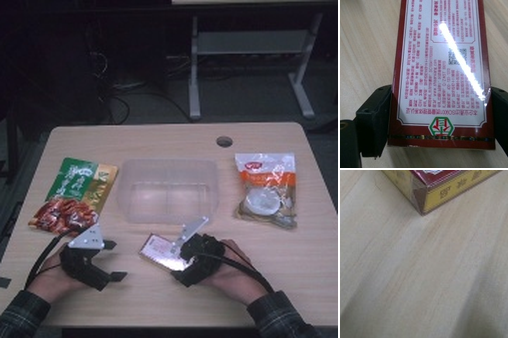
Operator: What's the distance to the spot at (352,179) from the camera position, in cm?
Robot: approximately 14.6 cm
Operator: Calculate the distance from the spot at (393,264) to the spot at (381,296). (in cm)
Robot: approximately 1.7 cm
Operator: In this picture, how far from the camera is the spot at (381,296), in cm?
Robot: approximately 11.9 cm
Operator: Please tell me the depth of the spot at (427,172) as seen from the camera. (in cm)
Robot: approximately 12.5 cm
